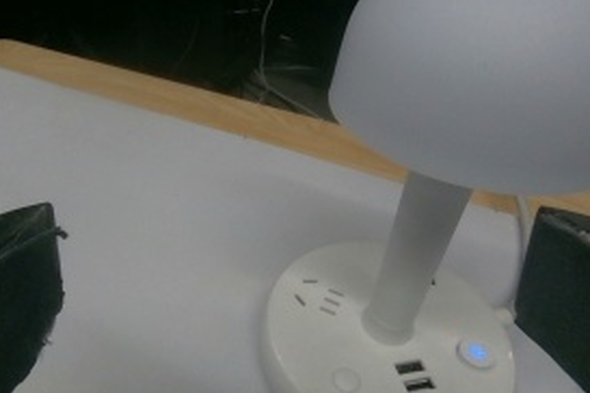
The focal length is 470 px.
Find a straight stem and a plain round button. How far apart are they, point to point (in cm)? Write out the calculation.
Straight stem: at (418, 255), depth ≈ 18.5 cm
Plain round button: at (344, 381), depth ≈ 20.1 cm
Difference in the image plane ≈ 6.1 cm
Depth difference = 20.1 − 18.5 = 1.6 cm
Total distance = √(difference in the image plane² + depth difference²) = √(6.1² + 1.6²) = 6.3 cm
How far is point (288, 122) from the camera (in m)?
0.466
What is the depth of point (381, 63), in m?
0.129
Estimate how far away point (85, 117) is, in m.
0.420
